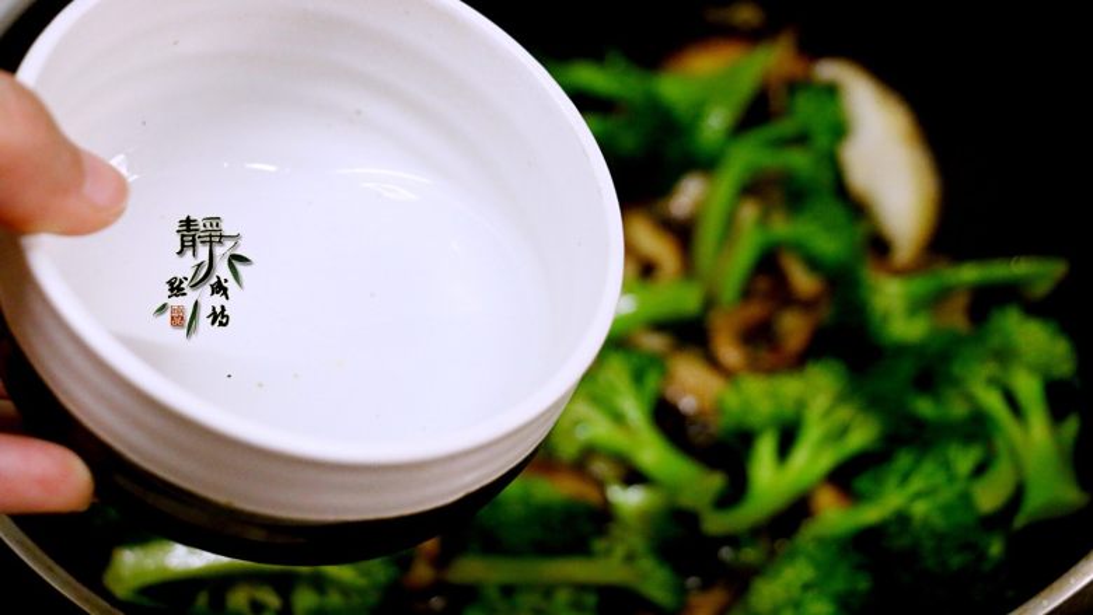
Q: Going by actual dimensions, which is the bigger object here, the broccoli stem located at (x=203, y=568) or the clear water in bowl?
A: clear water in bowl
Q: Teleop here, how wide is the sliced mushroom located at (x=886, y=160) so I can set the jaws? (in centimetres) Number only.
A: 2.3
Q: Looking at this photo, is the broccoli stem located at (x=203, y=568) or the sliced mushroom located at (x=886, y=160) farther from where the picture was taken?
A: sliced mushroom
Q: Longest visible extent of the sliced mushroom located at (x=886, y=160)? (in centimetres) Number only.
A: 5.5
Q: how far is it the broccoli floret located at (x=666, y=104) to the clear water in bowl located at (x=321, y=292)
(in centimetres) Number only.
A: 17.4
